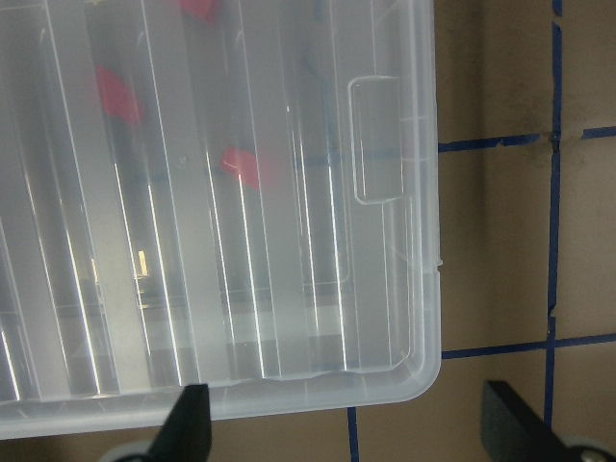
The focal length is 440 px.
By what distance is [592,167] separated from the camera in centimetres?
47.8

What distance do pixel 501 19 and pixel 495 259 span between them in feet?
0.82

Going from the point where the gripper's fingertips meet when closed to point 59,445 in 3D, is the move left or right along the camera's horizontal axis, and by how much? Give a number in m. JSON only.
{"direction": "left", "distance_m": 0.320}

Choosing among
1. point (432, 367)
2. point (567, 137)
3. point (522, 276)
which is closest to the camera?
point (432, 367)

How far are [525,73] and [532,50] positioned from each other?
0.076 ft

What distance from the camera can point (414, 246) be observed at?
0.32 m

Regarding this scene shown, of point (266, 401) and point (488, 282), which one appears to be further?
point (488, 282)

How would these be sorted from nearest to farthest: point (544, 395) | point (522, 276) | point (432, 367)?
point (432, 367)
point (522, 276)
point (544, 395)

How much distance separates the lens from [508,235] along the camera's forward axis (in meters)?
0.49

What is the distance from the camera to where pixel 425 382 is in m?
0.33

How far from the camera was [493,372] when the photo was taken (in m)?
0.53

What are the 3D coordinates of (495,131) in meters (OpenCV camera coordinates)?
(0.191, -0.102, 0.468)

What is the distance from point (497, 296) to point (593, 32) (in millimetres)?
294

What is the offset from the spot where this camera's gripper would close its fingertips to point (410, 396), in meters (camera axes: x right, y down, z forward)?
(0.061, 0.065, 0.172)

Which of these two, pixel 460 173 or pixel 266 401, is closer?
pixel 266 401

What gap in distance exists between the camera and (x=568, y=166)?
1.567ft

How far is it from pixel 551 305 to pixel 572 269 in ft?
0.16

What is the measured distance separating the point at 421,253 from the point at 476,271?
21.6cm

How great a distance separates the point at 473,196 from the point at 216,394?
32.7 cm

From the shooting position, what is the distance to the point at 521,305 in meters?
0.51

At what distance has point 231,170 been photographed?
1.457ft

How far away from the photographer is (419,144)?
0.983 ft

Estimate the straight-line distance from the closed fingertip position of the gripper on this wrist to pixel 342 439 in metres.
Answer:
0.43

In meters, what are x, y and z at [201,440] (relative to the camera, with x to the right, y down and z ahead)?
(-0.034, 0.065, 0.135)

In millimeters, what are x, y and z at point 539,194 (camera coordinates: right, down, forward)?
(245, -36, 483)

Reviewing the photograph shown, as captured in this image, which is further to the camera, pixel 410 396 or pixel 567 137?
pixel 567 137

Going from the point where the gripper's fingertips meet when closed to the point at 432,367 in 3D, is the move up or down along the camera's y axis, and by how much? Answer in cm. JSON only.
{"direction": "down", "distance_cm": 4.3}
